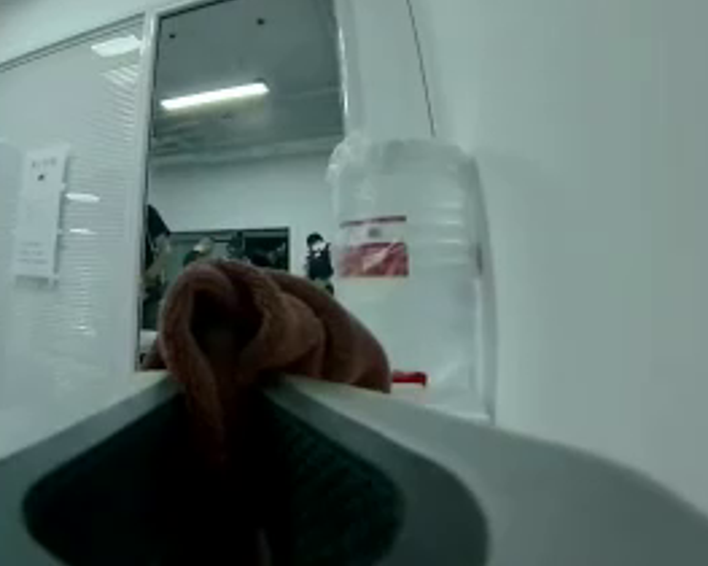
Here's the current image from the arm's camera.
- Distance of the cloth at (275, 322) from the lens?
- 4.2 inches
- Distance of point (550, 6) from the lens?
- 11.5 inches
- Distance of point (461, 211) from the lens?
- 28.2 inches
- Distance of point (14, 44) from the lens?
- 63.4 inches
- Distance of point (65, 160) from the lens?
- 61.5 inches
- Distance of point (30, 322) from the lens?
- 62.5 inches
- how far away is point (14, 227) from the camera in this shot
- 62.9 inches
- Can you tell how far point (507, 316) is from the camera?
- 24.4 inches
